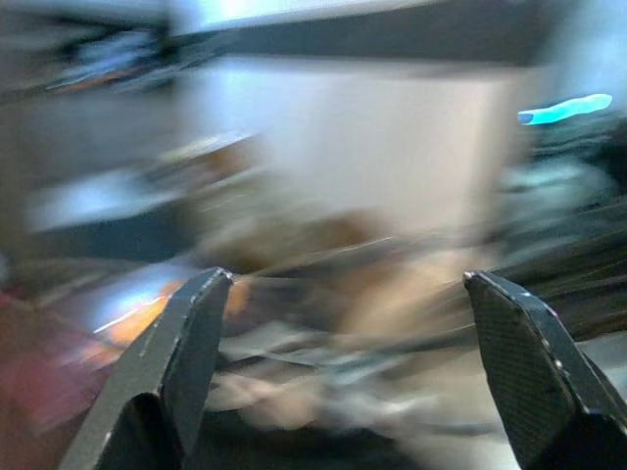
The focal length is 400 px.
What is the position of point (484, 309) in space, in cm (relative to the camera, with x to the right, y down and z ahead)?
(4.4, 2.0, 10.4)

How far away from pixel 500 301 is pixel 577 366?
2.4 centimetres

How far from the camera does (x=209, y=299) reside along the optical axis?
94 mm

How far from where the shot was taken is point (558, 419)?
0.237 ft

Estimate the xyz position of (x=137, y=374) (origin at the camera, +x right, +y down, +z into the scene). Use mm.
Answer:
(-32, 25, 71)

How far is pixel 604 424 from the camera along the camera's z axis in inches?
2.84

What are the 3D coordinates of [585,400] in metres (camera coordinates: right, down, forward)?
(0.049, 0.030, 0.072)

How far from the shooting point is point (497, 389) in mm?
101

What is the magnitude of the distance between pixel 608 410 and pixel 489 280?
37 mm

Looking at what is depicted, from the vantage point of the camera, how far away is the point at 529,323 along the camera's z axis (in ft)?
0.265

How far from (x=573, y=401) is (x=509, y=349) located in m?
0.019

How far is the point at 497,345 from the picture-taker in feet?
0.313

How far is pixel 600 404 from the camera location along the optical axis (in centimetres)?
7.4

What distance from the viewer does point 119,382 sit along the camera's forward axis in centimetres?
7.1

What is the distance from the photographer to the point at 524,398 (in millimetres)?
82
